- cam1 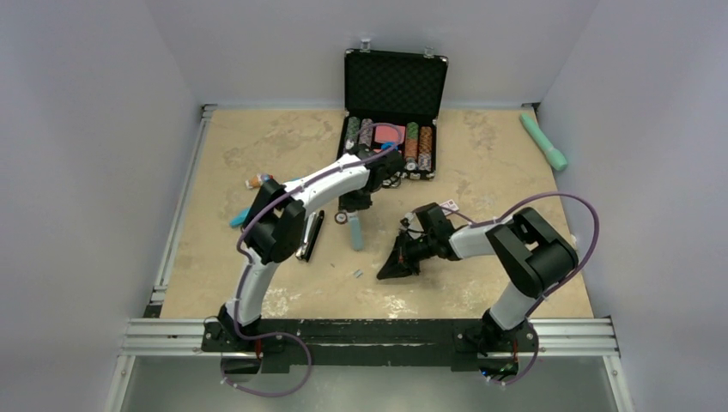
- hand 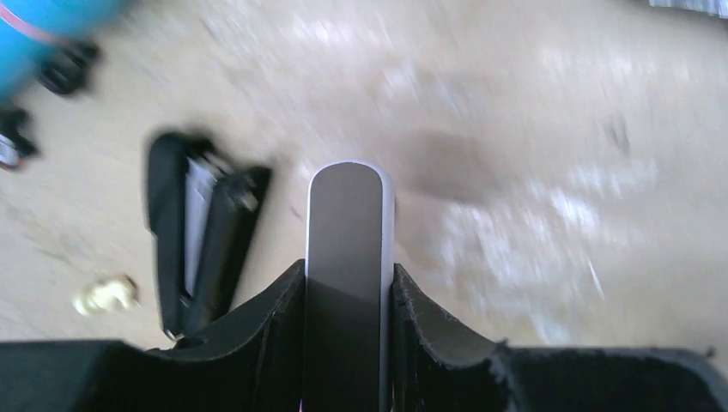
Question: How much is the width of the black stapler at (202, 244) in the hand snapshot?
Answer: 5.8 cm

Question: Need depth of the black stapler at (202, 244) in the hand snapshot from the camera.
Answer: 20.4 cm

